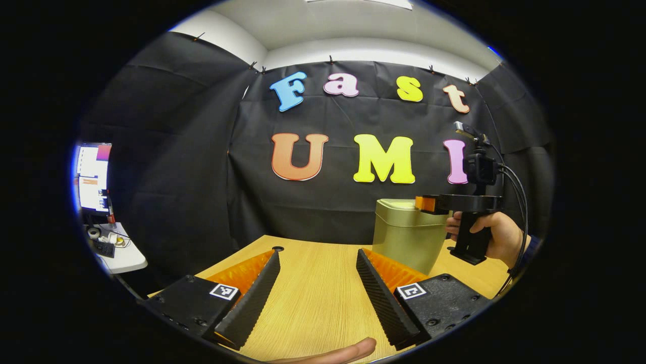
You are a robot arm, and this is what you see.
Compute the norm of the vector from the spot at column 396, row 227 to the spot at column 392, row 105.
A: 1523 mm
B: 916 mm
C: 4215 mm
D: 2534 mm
B
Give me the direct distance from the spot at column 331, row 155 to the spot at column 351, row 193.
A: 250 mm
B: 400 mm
A
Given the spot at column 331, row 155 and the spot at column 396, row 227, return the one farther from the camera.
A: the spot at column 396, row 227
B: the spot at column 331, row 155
B
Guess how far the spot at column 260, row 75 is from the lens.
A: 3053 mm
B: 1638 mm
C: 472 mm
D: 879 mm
D
